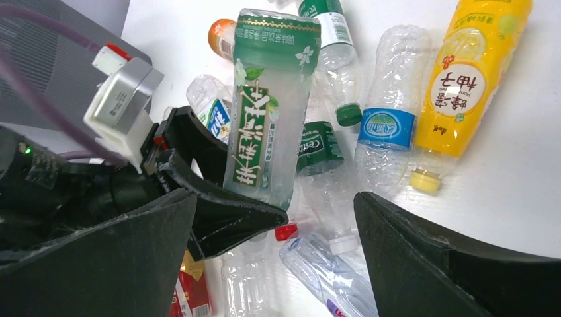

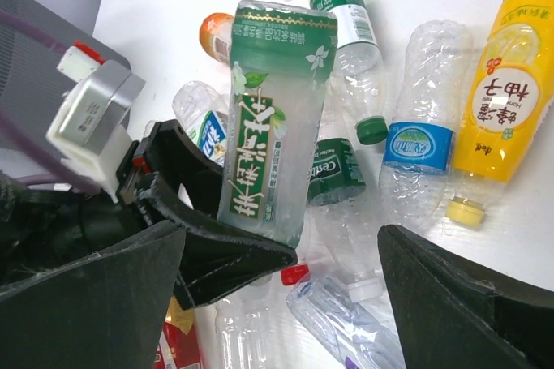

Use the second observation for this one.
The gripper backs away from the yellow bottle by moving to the left.
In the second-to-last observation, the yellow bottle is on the right.
